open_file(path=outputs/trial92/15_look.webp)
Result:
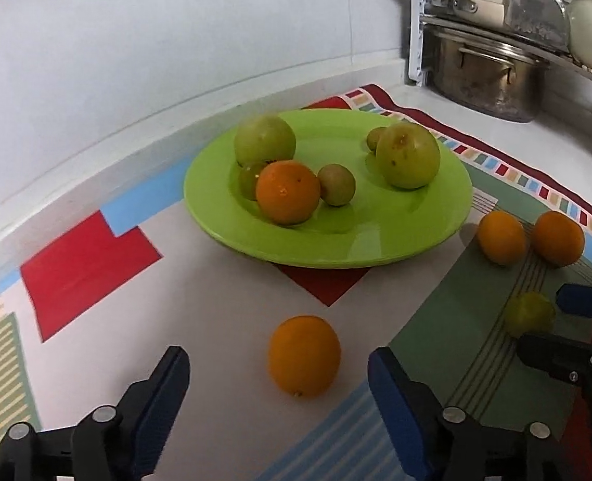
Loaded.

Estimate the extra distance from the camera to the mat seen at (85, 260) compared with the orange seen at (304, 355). roughly 3.1 in
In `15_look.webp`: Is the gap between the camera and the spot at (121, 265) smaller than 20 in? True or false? true
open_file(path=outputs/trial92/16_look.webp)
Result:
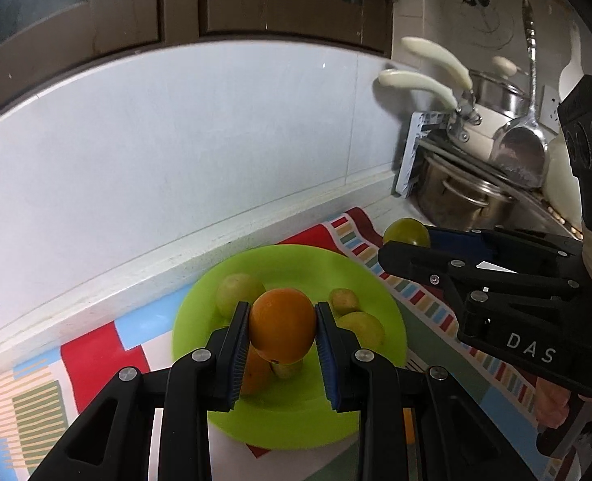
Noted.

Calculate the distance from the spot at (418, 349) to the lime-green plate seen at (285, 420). roughly 5.9 in
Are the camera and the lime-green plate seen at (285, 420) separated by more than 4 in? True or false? true
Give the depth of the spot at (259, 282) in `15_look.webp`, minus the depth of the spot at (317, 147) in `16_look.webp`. -4.5 in
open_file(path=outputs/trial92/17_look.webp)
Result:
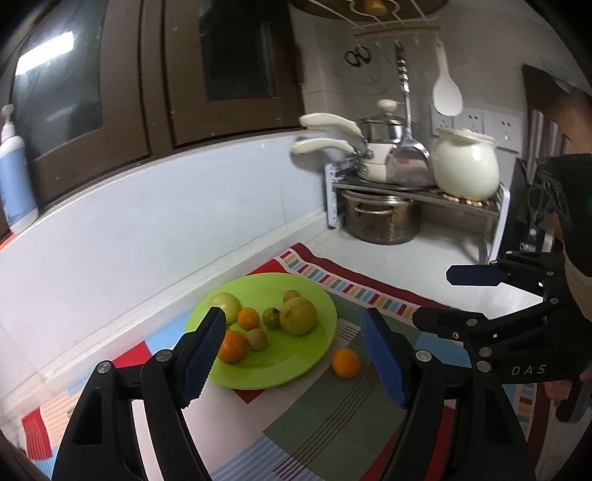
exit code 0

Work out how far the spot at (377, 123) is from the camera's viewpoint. roughly 15.7 in
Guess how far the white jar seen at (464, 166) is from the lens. roughly 11.5 in
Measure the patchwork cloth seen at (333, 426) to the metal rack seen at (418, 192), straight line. roughly 16.5 in
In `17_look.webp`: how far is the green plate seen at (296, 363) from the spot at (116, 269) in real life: roughly 10.8 in
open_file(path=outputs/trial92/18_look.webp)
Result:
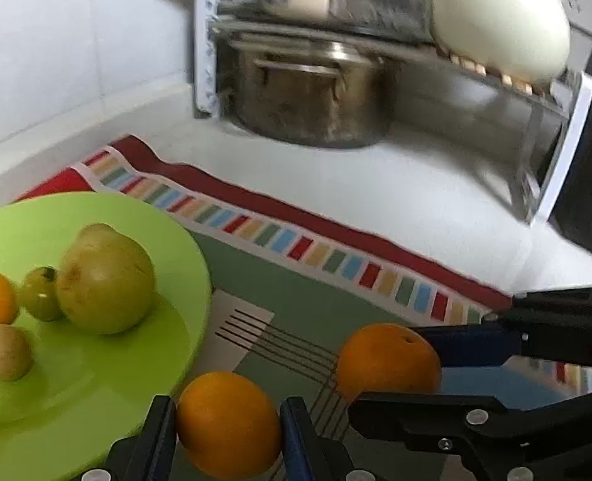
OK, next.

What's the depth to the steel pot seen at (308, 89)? roughly 14.3 in
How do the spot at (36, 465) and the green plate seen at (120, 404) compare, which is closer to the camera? the spot at (36, 465)
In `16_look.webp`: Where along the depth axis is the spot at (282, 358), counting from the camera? roughly 3.8 in
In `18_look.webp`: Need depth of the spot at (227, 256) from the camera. roughly 9.5 in
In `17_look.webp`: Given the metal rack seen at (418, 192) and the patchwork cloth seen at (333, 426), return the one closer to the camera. the patchwork cloth
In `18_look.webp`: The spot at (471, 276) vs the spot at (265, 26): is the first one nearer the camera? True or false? true
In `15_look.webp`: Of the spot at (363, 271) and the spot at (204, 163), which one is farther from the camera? the spot at (204, 163)
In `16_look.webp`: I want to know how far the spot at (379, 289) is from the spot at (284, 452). roughly 7.3 in
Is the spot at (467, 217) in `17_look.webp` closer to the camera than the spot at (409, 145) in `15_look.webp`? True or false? false
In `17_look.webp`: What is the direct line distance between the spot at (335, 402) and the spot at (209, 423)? roughly 5.6 in
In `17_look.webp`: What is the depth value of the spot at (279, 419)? roughly 7.6 in
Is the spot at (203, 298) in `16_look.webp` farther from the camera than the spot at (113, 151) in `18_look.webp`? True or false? false
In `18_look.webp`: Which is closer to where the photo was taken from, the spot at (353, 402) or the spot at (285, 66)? the spot at (353, 402)
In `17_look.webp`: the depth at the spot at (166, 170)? roughly 10.8 in
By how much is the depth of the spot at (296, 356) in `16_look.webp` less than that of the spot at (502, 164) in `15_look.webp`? 7.0 in
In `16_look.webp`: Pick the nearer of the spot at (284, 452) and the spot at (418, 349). the spot at (284, 452)
